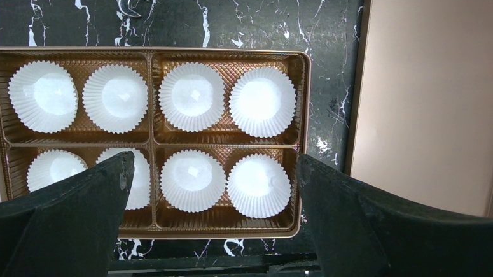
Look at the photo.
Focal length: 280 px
Q: Seen in this image, does the brown rectangular tray located at (152,98) lie right or left of the gripper?
A: Left.
Q: If the camera-carrying gripper advances 6 centimeters, do the fingertips stop short of the point even with the brown rectangular tray located at (152,98)? (Y/N)
A: Y.
